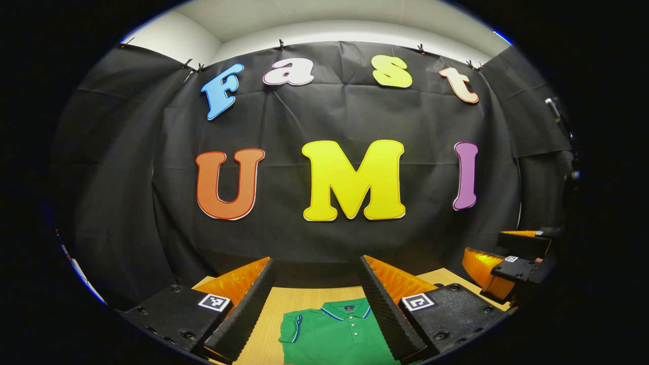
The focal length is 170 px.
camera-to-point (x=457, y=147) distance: 0.446 m.
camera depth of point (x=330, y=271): 0.481 m.
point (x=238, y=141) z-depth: 0.472 m.
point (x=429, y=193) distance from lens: 0.484 m.
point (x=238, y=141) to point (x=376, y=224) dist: 0.549 m.
